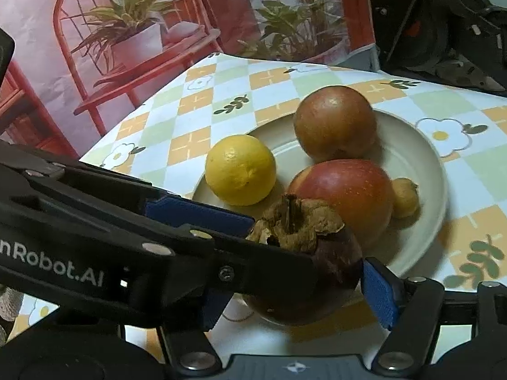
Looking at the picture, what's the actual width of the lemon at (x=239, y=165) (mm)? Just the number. 53
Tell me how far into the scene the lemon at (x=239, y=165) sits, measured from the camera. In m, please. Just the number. 0.235
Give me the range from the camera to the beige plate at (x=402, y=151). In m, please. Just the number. 0.257
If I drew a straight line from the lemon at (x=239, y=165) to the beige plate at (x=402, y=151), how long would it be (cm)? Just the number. 12.6
